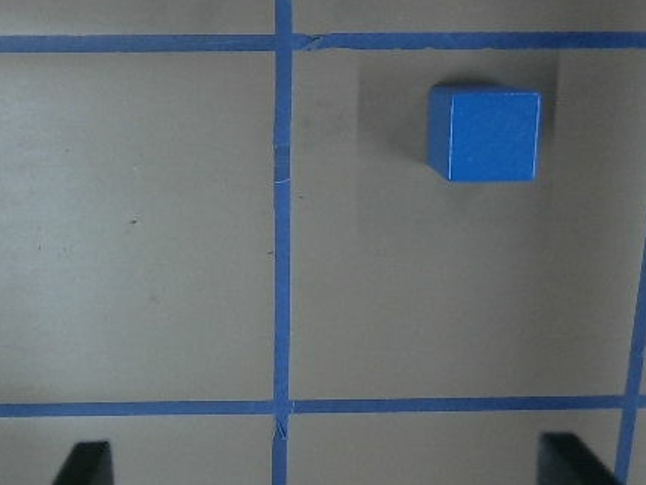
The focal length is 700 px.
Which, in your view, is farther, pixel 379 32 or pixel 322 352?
pixel 322 352

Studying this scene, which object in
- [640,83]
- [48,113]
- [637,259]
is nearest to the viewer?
[48,113]

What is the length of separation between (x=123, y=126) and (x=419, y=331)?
22.9 centimetres

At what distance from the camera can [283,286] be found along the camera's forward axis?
1.473 feet

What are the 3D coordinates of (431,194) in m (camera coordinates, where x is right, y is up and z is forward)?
(0.067, 0.030, 0.441)

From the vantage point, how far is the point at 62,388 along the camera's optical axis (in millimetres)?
455

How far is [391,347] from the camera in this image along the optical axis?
0.468 m

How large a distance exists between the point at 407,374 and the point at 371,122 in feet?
0.558

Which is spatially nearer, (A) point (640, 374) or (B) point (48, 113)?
(B) point (48, 113)

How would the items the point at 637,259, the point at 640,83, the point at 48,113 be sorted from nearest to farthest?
the point at 48,113 → the point at 640,83 → the point at 637,259

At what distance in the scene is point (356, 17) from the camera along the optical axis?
406mm

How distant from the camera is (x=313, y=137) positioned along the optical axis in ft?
1.390

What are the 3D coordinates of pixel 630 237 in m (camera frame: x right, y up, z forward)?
(0.195, 0.003, 0.461)

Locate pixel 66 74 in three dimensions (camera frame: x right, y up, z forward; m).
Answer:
(-0.151, 0.099, 0.399)

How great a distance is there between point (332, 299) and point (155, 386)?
13.1 centimetres

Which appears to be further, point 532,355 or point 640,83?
point 532,355

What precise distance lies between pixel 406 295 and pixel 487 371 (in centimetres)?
7.8

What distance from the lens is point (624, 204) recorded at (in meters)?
0.454

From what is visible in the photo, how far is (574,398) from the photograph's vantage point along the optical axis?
49.1cm

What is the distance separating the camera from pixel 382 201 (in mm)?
439

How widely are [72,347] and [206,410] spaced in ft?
0.320

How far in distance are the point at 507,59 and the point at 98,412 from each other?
344mm

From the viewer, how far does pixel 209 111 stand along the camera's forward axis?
0.413 m
